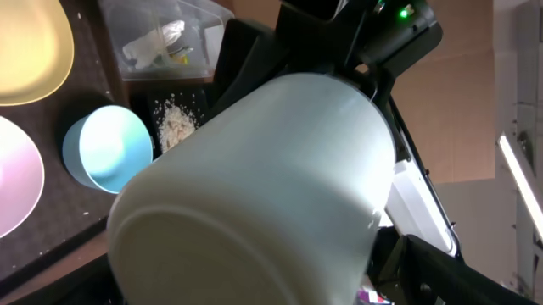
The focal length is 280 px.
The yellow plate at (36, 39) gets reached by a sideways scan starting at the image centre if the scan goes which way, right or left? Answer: left
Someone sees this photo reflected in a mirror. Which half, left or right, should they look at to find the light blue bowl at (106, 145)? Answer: right
